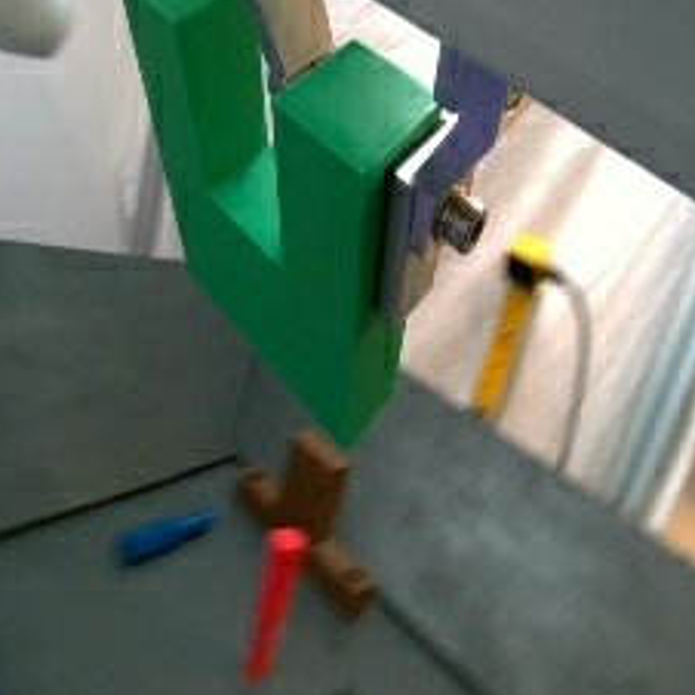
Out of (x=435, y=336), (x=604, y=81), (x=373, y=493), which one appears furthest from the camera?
(x=435, y=336)

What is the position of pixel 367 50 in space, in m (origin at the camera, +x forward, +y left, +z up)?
(0.127, -0.005, 0.059)

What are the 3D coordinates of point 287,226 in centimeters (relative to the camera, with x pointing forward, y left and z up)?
(13.7, 1.7, 2.6)

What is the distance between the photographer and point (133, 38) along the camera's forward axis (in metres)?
0.15

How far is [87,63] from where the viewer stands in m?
0.91

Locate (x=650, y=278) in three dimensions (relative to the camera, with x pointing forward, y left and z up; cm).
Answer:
(57.9, -35.7, 6.1)

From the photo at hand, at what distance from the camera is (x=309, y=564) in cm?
50.7

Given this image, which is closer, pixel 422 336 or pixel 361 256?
pixel 361 256

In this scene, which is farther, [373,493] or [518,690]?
[373,493]

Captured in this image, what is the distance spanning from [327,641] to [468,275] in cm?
41.9

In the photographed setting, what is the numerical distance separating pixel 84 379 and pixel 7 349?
74 millimetres

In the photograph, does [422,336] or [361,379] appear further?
[422,336]

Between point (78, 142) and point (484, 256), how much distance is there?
0.80 meters

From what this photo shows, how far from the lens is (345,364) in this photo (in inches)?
5.87

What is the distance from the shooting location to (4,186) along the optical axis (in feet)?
2.80

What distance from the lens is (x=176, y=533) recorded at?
0.47 meters

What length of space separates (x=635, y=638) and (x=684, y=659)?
39 mm

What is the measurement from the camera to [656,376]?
0.56m

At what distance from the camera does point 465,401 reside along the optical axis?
693mm

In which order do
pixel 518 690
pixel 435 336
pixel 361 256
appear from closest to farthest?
pixel 361 256 → pixel 518 690 → pixel 435 336

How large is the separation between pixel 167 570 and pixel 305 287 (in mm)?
380

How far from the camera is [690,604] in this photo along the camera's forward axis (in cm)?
47.1

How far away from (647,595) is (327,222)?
1.672 feet
